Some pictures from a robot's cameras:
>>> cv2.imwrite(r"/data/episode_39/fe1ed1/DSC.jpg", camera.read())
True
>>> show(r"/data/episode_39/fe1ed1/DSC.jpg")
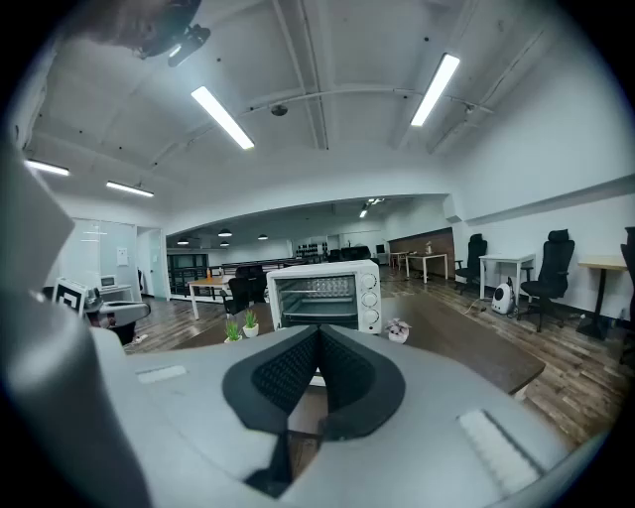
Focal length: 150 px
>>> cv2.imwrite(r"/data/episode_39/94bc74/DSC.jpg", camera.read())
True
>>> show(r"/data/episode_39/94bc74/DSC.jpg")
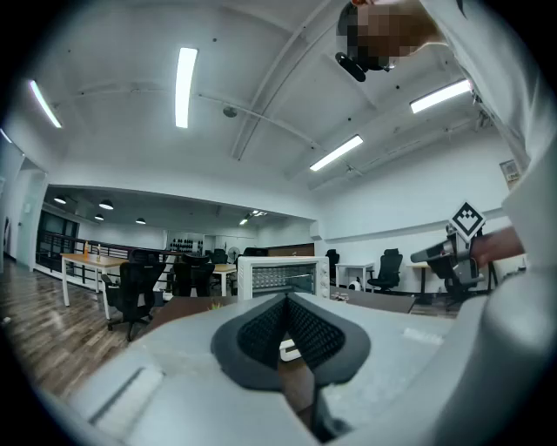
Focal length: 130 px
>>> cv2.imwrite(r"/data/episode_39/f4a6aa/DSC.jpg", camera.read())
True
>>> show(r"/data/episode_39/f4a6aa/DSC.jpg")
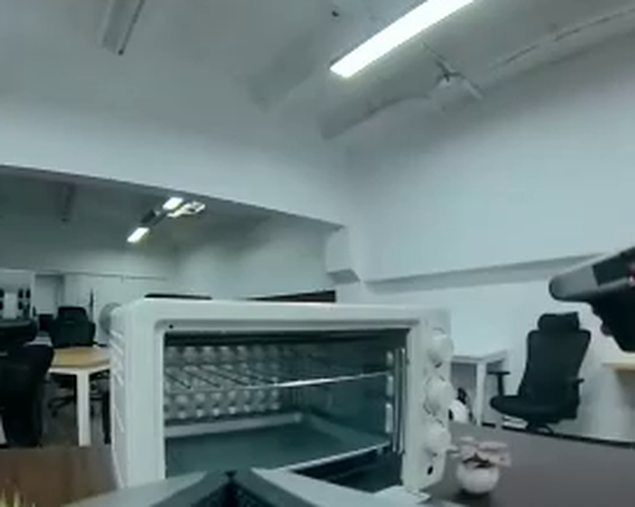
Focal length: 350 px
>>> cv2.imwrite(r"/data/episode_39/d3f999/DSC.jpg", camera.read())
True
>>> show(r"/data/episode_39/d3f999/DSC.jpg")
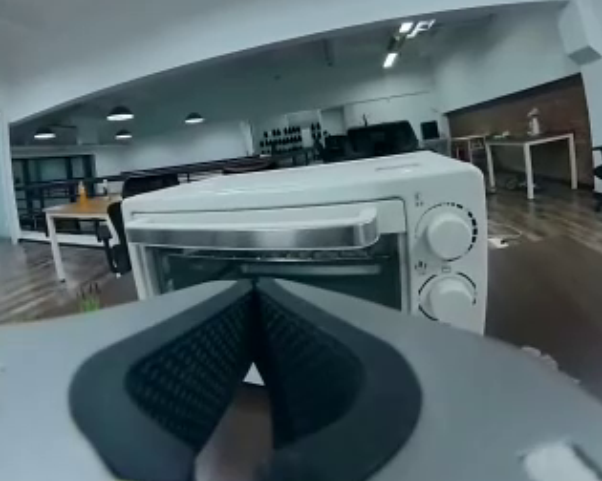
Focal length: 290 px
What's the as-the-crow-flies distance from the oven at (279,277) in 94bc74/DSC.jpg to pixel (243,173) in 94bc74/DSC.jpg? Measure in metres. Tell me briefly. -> Estimated: 2.90 m.
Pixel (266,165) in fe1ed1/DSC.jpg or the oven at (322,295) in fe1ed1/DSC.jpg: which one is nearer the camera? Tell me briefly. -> Going with the oven at (322,295) in fe1ed1/DSC.jpg.
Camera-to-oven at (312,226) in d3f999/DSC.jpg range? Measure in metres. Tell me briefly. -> Estimated at 0.26 m.
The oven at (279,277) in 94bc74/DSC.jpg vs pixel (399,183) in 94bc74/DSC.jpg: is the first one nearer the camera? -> yes
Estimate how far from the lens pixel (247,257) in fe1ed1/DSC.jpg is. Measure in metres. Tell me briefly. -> 4.71 m.
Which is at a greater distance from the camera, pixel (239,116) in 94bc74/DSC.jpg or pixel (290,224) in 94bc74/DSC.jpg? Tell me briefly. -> Pixel (290,224) in 94bc74/DSC.jpg is further.
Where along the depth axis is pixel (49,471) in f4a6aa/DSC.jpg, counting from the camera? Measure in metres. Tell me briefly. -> It's about 0.41 m away.
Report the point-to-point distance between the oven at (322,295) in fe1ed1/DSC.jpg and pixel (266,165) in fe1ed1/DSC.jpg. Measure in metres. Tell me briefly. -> Estimated: 3.34 m.
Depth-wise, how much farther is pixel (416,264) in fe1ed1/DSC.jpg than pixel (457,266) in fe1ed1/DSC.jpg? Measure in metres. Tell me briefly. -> Close to 1.81 m.
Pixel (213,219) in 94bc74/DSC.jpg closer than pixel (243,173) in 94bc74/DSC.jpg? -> no
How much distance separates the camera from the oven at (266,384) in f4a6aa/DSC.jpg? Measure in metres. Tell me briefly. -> The depth is 0.57 m.
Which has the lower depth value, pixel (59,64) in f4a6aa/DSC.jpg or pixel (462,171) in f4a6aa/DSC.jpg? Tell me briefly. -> pixel (59,64) in f4a6aa/DSC.jpg
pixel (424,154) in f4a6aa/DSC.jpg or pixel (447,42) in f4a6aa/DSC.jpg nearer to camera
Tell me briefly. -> I'd say pixel (447,42) in f4a6aa/DSC.jpg.
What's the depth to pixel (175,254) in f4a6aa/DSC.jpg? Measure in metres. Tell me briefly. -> 4.63 m from the camera.
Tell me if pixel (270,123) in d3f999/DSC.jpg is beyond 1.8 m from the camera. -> yes
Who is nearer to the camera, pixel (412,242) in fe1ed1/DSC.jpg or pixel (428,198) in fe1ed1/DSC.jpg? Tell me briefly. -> It's pixel (428,198) in fe1ed1/DSC.jpg.
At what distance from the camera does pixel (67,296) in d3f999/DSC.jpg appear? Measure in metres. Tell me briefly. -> Roughly 2.13 m from the viewpoint.
